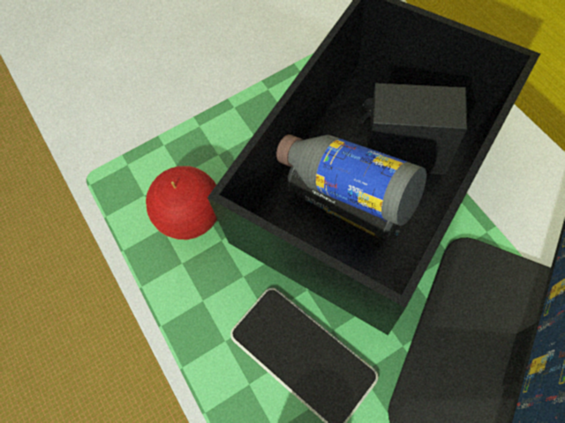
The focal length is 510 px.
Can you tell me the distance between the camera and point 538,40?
2.526 ft

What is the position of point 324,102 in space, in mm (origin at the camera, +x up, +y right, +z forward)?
(132, 51, 613)

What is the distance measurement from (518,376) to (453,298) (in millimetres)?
99

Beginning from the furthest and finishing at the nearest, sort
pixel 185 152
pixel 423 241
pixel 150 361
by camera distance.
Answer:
pixel 150 361, pixel 185 152, pixel 423 241

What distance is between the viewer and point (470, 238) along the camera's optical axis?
0.55m

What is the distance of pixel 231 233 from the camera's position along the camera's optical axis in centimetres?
53.1

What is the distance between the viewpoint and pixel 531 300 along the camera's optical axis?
1.698 feet

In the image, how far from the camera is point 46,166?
5.112 ft

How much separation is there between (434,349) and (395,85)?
0.27 meters

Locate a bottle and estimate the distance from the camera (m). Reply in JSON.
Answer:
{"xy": [356, 175], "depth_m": 0.453}

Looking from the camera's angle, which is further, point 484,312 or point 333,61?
point 333,61

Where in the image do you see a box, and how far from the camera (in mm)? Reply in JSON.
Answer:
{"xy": [418, 123], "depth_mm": 508}

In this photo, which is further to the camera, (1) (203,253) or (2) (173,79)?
(2) (173,79)

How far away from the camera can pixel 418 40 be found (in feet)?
1.88

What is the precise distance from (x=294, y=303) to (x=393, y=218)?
6.06 inches

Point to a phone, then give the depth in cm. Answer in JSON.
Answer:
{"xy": [305, 357], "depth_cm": 51.1}

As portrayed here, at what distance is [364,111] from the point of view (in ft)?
2.08

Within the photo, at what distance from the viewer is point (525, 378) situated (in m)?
0.40

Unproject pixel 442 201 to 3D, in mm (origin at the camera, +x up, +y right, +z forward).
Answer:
(12, 182, 576)

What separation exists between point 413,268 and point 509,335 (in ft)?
0.37
